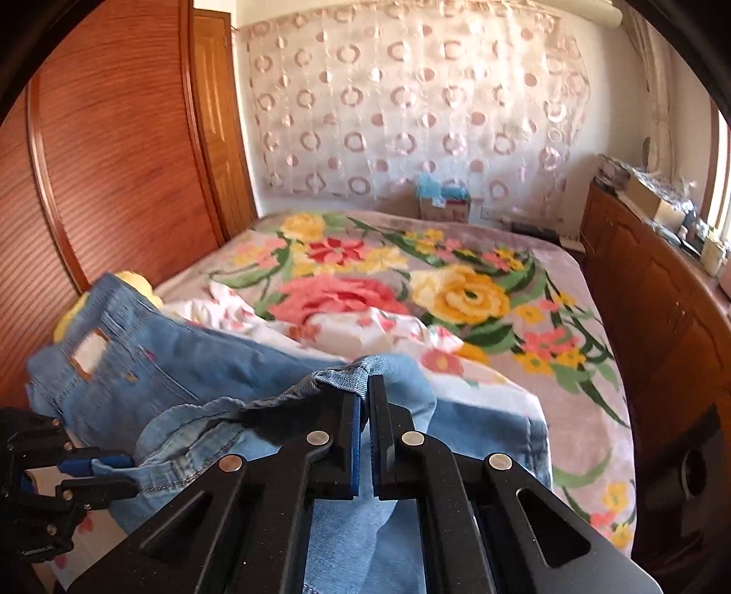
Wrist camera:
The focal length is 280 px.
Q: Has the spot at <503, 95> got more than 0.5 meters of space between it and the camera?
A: Yes.
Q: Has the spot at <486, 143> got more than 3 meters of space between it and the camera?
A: No.
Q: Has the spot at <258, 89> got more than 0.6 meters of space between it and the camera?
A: Yes.
